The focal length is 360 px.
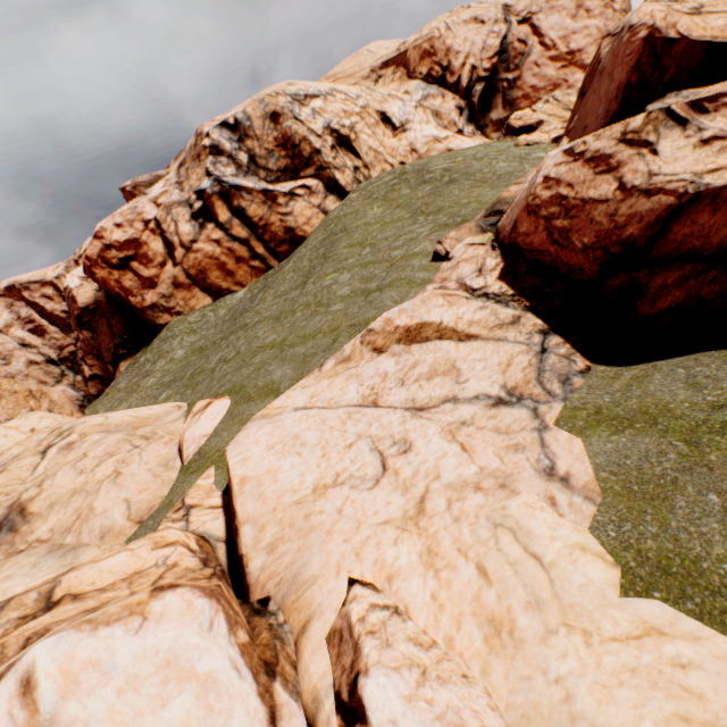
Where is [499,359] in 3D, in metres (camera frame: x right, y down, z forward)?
(3.40, -0.10, 9.10)

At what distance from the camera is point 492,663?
441 centimetres

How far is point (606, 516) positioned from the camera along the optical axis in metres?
5.75

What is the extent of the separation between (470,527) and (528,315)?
600cm

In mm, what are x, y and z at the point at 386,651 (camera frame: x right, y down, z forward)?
(275, 3401, 4293)

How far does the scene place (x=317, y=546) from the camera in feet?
19.5

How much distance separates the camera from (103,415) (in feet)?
55.5

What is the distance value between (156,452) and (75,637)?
10.2m

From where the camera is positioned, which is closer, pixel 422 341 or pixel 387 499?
pixel 387 499

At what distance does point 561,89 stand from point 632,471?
55526 millimetres

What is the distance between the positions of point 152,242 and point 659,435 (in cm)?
3926

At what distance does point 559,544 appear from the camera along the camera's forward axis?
545cm

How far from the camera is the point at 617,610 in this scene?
4672 mm

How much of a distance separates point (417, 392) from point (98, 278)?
39.4 meters

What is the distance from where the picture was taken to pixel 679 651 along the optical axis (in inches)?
156

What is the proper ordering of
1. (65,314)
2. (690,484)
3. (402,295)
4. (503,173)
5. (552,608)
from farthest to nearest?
1. (65,314)
2. (503,173)
3. (402,295)
4. (690,484)
5. (552,608)

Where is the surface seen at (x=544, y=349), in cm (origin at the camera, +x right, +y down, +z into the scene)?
(451, -35, 905)

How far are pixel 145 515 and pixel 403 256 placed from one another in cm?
1461

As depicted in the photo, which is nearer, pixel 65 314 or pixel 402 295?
pixel 402 295

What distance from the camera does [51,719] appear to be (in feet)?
11.3

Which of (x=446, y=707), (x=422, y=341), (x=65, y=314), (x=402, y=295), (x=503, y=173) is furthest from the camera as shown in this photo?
(x=65, y=314)

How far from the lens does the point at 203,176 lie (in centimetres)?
3253

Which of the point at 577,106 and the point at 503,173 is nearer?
the point at 577,106
